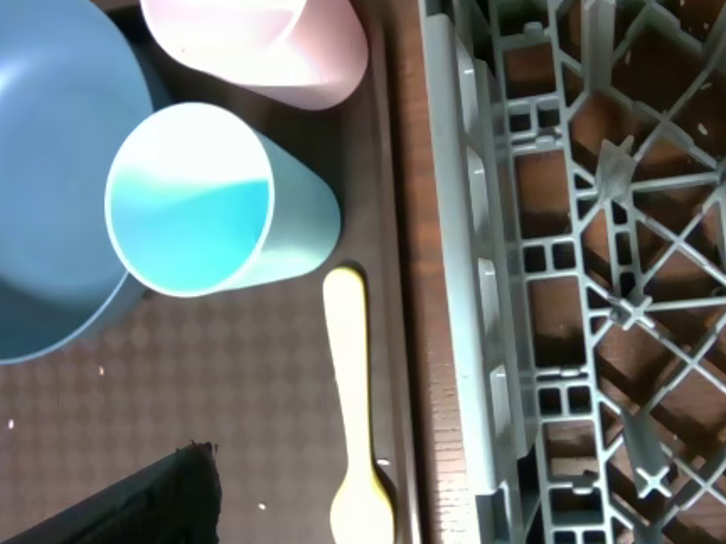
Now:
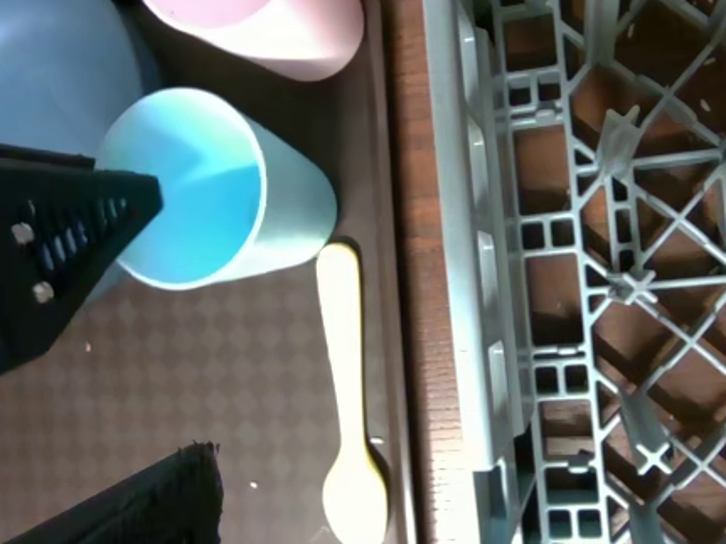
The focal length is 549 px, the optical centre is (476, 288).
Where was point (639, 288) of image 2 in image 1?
[636, 314]
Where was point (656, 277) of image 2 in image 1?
[654, 300]
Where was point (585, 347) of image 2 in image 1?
[587, 369]
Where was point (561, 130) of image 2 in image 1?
[561, 155]
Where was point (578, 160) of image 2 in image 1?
[578, 185]
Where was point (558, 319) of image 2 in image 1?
[560, 341]
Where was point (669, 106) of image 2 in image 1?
[666, 131]
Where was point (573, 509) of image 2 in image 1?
[578, 530]
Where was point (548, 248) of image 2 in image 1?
[549, 271]
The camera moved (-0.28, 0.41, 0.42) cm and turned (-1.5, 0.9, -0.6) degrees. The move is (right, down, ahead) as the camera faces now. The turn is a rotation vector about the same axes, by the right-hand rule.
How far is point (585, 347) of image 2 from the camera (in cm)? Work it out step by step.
In image 1: (587, 369)
Lens distortion: small
Without the rotation = (587, 369) rotated by (1.5, -0.9, 0.6) degrees = (577, 355)
Disparity in x = 577 - 585 = -8 px, too small to triangulate
Estimated depth ≈ 24.9 cm
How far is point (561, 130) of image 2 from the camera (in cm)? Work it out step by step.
In image 1: (561, 155)
Lens distortion: small
Without the rotation = (561, 155) rotated by (1.5, -0.9, 0.6) degrees = (554, 141)
Disparity in y = 141 - 130 = 11 px
Pixels from centre = 141 - 288 = -147 px
Depth = (focal length * move down - pixels from centre * move ahead) / disparity = (549 * 0.41 - (-147) * 0.42) / 11 = (225.09 - (-61.74)) / 11 = 286.83 / 11 = 26.1 cm
